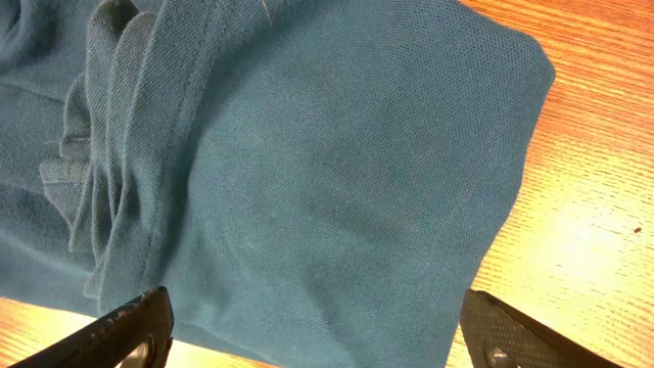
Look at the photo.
How far is point 98,280 from me, looking through this camera, in centimeters? 18.3 cm
need distance point 254,293 to point 99,220
In centimeters, please. 9.3 cm
Point 448,306 and point 170,311: which one is nearer to the camera? Point 170,311
Find the depth of point 375,204. In centimeters, please. 16.1 cm
